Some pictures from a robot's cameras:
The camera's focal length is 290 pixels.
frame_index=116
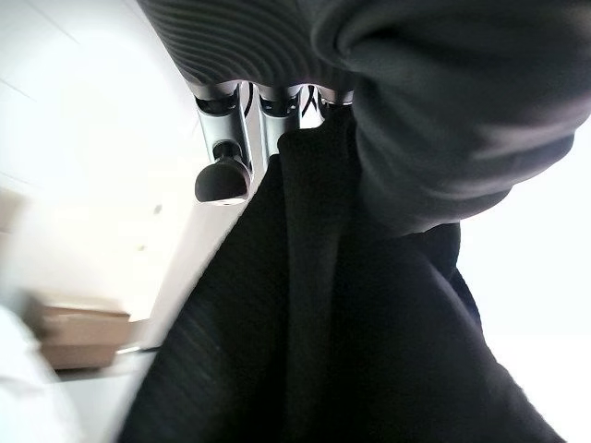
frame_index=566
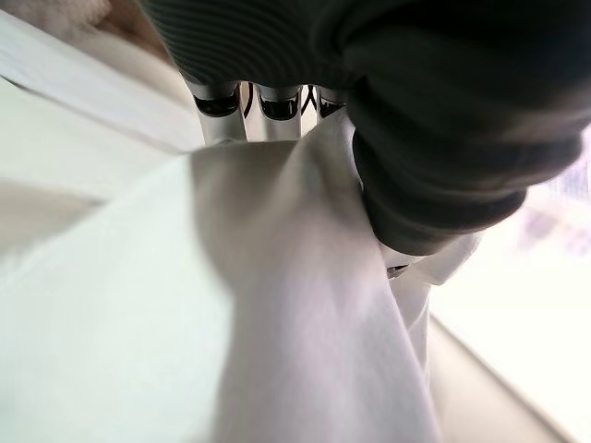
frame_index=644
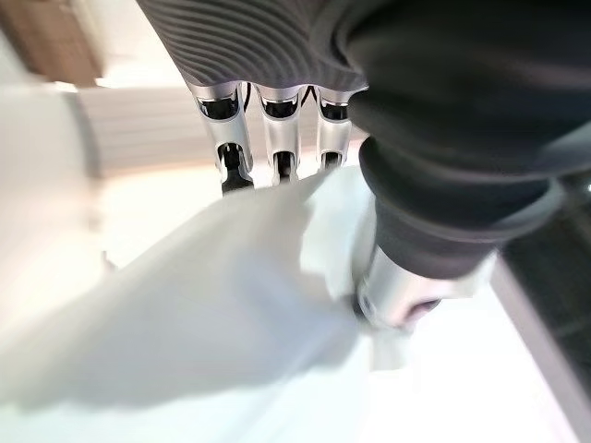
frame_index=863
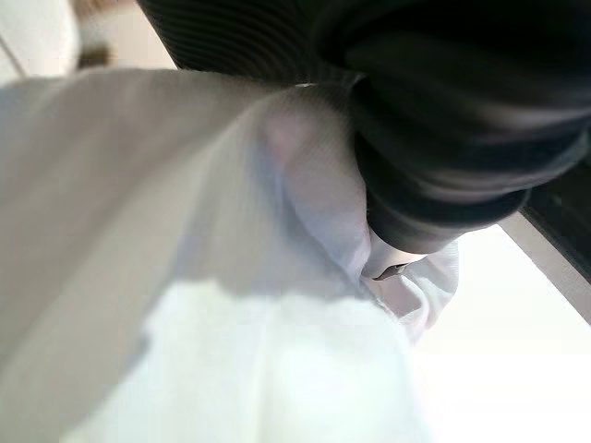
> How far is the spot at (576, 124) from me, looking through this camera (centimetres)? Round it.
6 cm
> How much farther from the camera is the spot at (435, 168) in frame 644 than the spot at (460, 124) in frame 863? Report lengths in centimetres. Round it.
2 cm
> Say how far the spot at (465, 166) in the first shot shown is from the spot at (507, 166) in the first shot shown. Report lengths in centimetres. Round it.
1 cm
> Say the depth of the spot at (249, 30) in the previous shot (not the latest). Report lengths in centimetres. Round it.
13 cm
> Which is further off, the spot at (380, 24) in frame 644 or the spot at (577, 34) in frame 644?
the spot at (577, 34) in frame 644
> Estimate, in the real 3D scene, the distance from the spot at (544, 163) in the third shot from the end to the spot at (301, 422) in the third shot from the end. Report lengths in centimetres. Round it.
8 cm
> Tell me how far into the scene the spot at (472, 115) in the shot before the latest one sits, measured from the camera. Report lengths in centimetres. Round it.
7 cm
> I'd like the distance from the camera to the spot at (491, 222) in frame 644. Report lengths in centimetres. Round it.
11 cm
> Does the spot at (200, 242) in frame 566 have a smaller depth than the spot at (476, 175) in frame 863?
no
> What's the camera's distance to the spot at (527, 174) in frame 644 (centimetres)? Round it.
7 cm
